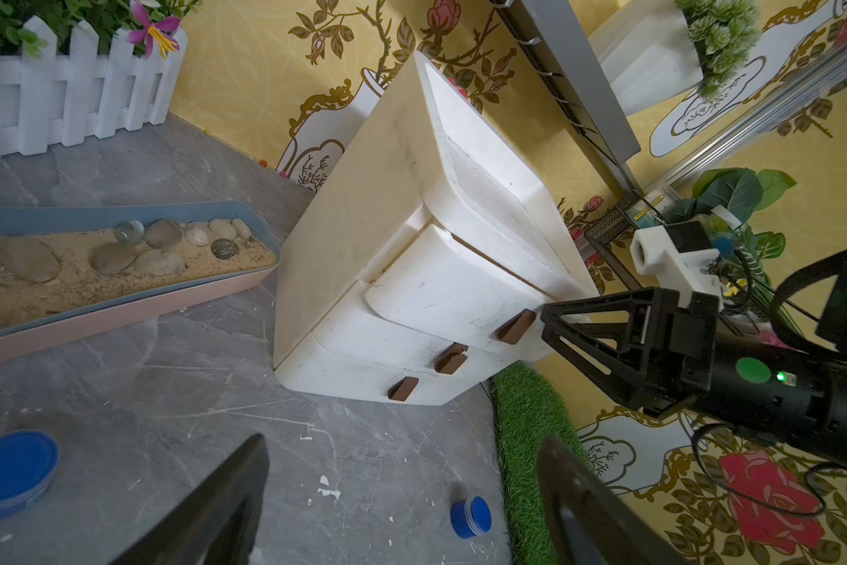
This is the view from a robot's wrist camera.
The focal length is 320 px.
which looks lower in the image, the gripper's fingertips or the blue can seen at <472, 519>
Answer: the blue can seen at <472, 519>
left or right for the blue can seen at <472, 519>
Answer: right
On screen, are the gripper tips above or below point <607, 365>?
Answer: below
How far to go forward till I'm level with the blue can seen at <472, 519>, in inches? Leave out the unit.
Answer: 5.2
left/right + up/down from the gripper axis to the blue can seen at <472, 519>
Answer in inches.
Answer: right by 3.2 / down by 11.5
